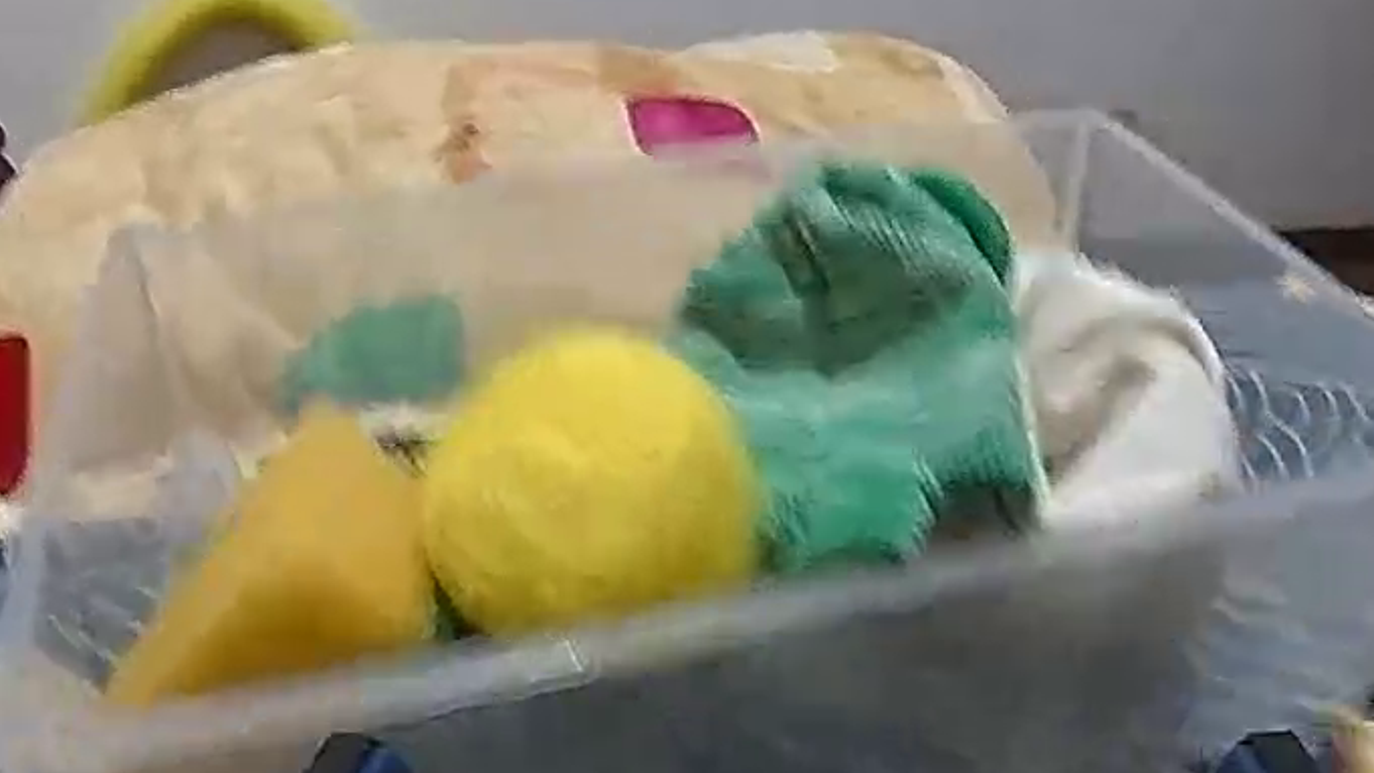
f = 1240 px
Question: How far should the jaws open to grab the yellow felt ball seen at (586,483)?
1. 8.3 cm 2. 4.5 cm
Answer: 2. 4.5 cm

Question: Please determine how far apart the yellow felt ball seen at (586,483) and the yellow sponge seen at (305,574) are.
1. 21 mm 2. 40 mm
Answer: 2. 40 mm

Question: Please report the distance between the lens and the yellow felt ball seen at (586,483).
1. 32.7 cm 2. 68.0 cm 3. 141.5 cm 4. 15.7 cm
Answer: 4. 15.7 cm

